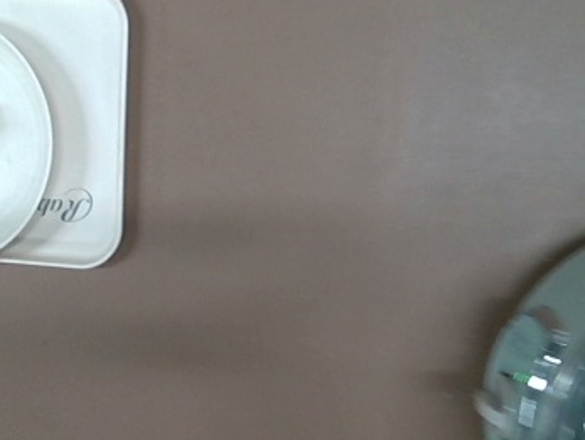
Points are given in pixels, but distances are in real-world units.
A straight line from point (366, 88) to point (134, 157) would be 0.183 meters long.
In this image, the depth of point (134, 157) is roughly 0.503 meters.
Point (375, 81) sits 0.480 meters from the camera.
